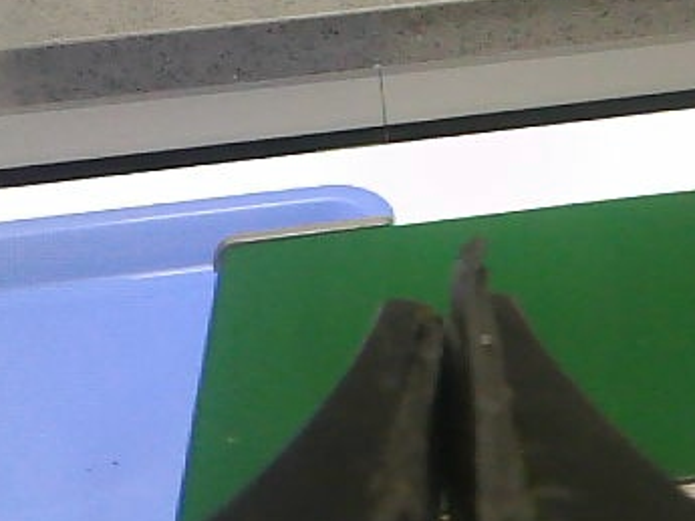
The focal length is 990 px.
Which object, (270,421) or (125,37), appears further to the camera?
(125,37)

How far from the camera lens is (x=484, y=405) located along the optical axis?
3.46 inches

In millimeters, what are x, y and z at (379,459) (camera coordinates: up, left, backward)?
(-15, -3, -79)

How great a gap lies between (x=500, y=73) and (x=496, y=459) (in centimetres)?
52.6

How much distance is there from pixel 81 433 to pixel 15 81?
221 mm

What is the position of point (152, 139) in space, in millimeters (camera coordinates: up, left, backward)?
(74, 118, -611)

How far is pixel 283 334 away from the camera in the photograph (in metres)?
0.397

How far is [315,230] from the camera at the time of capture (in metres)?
0.444

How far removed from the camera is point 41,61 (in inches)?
22.41

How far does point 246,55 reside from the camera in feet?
1.870

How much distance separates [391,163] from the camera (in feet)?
1.945

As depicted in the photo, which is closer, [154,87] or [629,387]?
[629,387]

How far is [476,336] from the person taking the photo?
0.101 meters

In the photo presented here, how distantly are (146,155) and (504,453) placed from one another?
56.2 cm

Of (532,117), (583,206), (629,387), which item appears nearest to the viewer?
(629,387)

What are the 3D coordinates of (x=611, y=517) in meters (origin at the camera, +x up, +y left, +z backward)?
(-0.017, -0.018, -0.068)

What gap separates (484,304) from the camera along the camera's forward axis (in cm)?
11.1

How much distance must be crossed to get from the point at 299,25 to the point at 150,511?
0.270 metres

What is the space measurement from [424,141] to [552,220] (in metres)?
0.188

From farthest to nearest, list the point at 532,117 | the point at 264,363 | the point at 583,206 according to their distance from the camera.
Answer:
the point at 532,117 → the point at 583,206 → the point at 264,363

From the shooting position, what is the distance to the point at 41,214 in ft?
1.951

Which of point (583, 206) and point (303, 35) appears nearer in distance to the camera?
point (583, 206)
